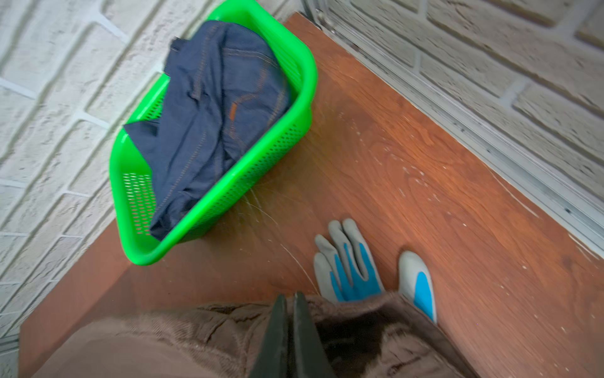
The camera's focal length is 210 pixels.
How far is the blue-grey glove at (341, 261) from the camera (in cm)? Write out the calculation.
Actual size ≈ 7.4 cm
Opposite edges: (314, 272), (369, 251)
Size in the image = sqrt((369 - 314)^2 + (272 - 251)^2) = 59 px
Depth = focal length * actual size / size in the image = 210 * 7.4 / 59 = 26.3 cm
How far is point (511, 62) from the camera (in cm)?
19.3
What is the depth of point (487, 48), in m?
0.20
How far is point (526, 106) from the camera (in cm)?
21.1
